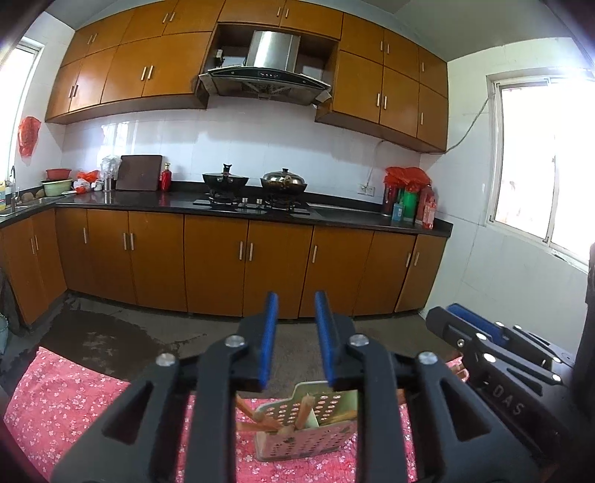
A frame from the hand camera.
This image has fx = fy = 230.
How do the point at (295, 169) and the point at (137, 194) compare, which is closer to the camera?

point at (137, 194)

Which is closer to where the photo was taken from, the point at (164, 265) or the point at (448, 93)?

point at (164, 265)

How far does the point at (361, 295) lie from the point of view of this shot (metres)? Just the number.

1.57

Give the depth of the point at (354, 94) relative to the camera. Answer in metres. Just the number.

1.32

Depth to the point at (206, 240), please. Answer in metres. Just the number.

1.24

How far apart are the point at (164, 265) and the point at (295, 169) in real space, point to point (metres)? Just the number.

1.20

